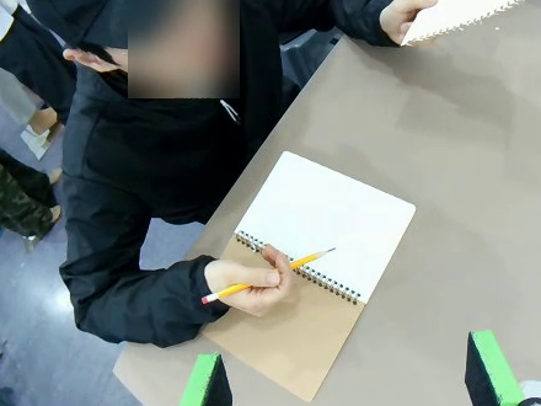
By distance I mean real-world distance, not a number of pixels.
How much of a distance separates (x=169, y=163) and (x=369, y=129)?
0.289 metres

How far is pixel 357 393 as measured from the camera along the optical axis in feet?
1.604

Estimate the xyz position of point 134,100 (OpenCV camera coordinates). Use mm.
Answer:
(-184, -138, 572)

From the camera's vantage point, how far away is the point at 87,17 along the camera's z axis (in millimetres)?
404

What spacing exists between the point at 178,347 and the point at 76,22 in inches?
17.07

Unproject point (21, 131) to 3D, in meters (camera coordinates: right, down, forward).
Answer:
(-1.505, -0.439, 2.377)

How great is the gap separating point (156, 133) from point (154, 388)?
14.07 inches

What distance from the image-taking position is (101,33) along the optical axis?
1.363 ft

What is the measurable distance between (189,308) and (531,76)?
1.866 ft

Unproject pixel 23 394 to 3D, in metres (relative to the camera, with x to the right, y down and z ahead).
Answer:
(-1.165, 0.865, 1.717)

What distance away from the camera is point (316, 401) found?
50.2cm

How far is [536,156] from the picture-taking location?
0.507 metres

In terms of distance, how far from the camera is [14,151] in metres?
2.333

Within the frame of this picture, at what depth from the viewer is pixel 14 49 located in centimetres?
144.2

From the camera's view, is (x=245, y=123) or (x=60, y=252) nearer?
(x=245, y=123)

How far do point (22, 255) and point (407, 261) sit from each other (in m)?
2.052

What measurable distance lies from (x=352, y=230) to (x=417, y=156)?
13.2 cm

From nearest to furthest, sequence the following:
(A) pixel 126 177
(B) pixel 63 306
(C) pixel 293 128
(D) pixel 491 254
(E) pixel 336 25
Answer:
(D) pixel 491 254
(A) pixel 126 177
(C) pixel 293 128
(E) pixel 336 25
(B) pixel 63 306

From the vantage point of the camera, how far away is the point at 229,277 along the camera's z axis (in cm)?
52.0

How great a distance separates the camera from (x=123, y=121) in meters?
0.578

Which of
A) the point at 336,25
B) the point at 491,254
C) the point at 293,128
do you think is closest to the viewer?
the point at 491,254

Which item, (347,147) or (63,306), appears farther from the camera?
(63,306)

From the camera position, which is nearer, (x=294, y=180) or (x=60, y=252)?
(x=294, y=180)
